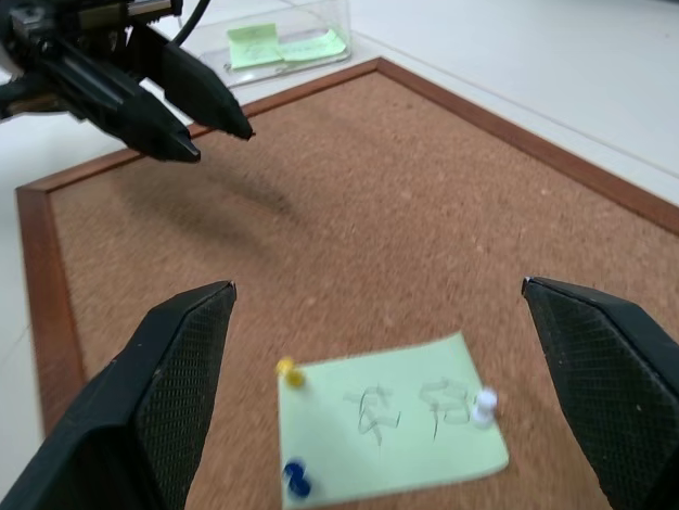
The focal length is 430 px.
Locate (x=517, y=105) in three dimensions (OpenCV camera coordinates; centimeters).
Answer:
(13.3, -11.1, 31.6)

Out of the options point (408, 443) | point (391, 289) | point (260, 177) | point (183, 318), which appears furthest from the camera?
point (260, 177)

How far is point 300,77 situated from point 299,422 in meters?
0.309

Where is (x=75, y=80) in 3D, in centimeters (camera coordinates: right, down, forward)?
(-10.6, -7.0, 16.9)

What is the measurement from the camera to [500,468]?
0.452 ft

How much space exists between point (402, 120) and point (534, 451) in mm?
218

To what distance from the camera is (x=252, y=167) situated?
0.879 feet

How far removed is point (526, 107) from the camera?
1.025 ft

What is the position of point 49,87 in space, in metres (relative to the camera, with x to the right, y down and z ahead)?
(-0.125, -0.072, 0.181)

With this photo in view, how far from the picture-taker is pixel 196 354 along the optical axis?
79 mm

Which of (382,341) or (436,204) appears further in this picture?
(436,204)

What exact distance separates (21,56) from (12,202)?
5.38 inches

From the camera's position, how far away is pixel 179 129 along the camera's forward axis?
17.0 centimetres

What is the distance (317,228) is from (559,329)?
0.149 metres

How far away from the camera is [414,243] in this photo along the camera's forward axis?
0.210m

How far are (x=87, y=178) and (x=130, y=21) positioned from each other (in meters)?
0.127

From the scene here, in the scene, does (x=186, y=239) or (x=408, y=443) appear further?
(x=186, y=239)

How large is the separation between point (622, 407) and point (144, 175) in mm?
279

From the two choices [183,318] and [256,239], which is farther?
[256,239]

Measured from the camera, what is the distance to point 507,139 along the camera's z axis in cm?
26.2

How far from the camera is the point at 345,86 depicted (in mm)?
334

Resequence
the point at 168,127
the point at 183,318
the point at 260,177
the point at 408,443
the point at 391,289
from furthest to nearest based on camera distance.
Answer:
1. the point at 260,177
2. the point at 391,289
3. the point at 168,127
4. the point at 408,443
5. the point at 183,318

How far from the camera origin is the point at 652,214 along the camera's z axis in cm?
20.8
